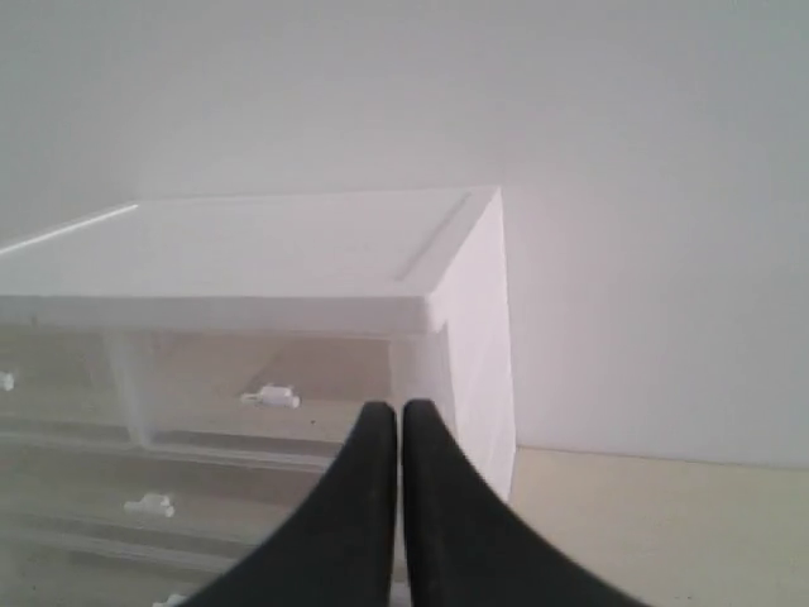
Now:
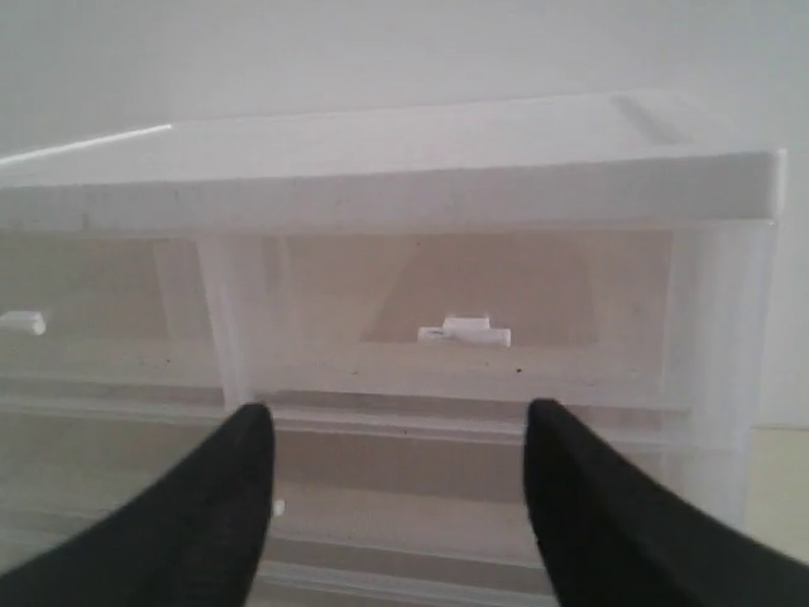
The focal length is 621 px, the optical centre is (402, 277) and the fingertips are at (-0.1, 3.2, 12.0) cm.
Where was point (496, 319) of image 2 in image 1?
[297, 387]
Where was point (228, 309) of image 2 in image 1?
[128, 376]
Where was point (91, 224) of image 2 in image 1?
[37, 322]
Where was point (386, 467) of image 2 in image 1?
[239, 485]
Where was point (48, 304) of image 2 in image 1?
[16, 365]
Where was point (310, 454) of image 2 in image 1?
[191, 475]
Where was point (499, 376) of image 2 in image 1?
[301, 425]
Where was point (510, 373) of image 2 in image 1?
[307, 423]
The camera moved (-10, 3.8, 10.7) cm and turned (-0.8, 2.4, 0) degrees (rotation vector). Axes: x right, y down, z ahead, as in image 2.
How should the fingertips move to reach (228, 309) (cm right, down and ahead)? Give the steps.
Match in image 1: (128, 376)
Lens distortion: small
Without the rotation = (128, 376) rotated by (0.8, -2.4, 0) degrees = (97, 369)
Parallax in x = 97 - 228 = -131 px
Pixels from centre = 97 - 402 = -305 px
Depth = (focal length * move right - pixels from centre * move ahead) / parallax = (621 * (-10) - (-305) * 10.7) / (-131) = (-6210 - (-3263.5)) / (-131) = -2946.5 / (-131) = 22.5 cm
Right of the camera = (x - centre x) * depth / focal length = (228 - 402) * 22.5 / 621 = -6.3 cm
Down from the camera = (y - centre y) * depth / focal length = (309 - 277) * 22.5 / 621 = 1.2 cm
Offset = (right, down, depth) - fingertips = (-6.3, 1.2, 22.5) - (-0.1, 3.2, 12.0) = (-6.2, -2.0, 10.5) cm
Is that point where the fingertips would close? no
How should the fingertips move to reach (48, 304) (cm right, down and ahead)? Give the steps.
Match in image 1: (16, 365)
Lens distortion: small
Without the rotation = (16, 365) rotated by (0.8, -2.4, 0) degrees = (-20, 358)
Parallax in x = -20 - 48 = -68 px
Pixels from centre = -20 - 402 = -422 px
Depth = (focal length * move right - pixels from centre * move ahead) / parallax = (621 * (-10) - (-422) * 10.7) / (-68) = (-6210 - (-4515.4)) / (-68) = -1694.6 / (-68) = 24.9 cm
Right of the camera: about -14.0 cm
Down from the camera: about 1.1 cm
Offset = (right, down, depth) - fingertips = (-14.0, 1.1, 24.9) - (-0.1, 3.2, 12.0) = (-13.9, -2.1, 12.9) cm
Is that point where the fingertips would close? no
